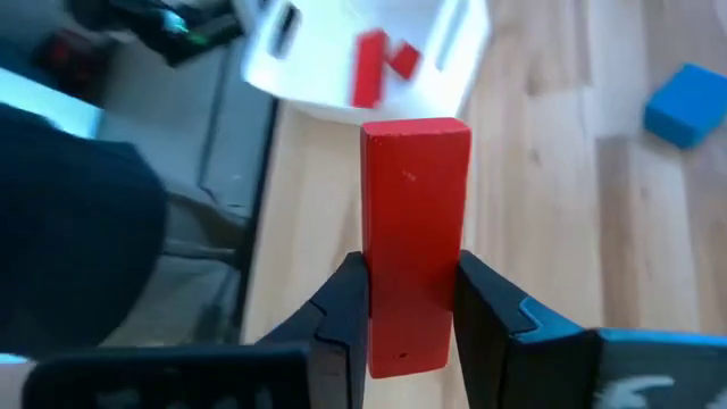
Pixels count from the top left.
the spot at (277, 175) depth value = 41 centimetres
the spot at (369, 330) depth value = 10 centimetres
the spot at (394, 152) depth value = 8 centimetres
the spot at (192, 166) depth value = 205 centimetres
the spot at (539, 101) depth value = 27 centimetres
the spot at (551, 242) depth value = 24 centimetres
